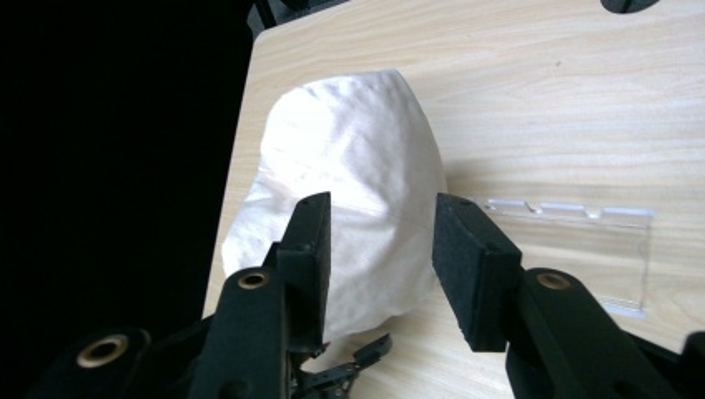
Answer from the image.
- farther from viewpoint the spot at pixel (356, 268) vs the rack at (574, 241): The rack at (574, 241).
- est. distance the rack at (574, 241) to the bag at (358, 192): 7.7 in.
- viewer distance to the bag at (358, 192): 9.8 in.
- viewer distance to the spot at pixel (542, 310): 2.4 in.
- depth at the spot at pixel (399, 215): 9.9 in.
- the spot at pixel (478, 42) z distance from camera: 15.1 in.
